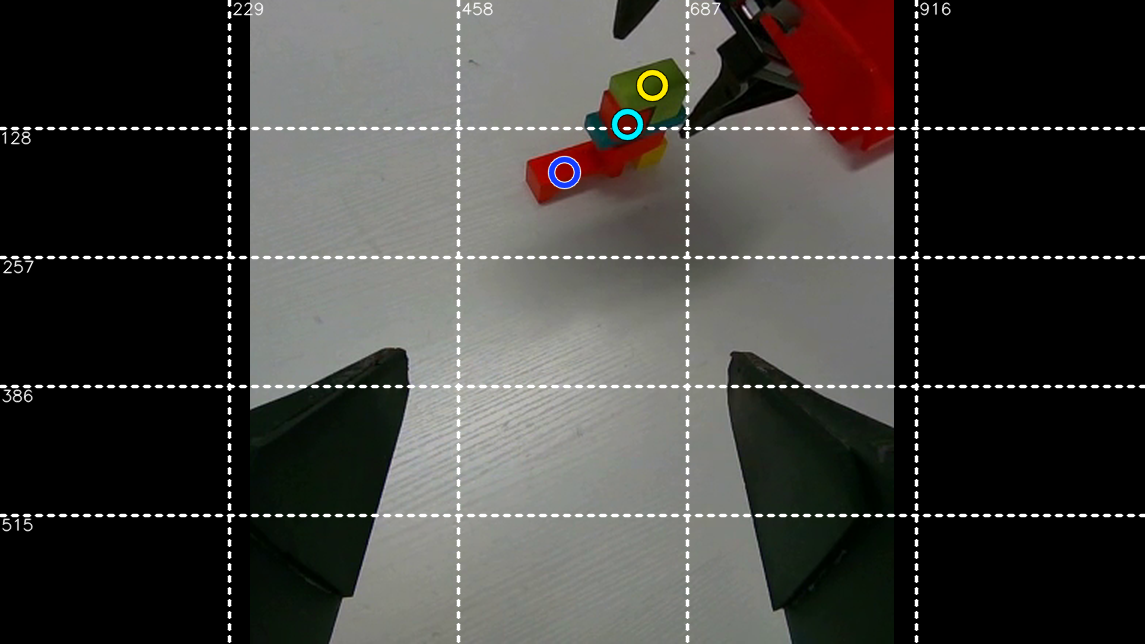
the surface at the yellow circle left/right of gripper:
Right.
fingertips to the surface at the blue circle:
0.307 meters.
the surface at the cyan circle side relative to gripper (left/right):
Right.
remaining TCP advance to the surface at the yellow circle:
0.273 meters.
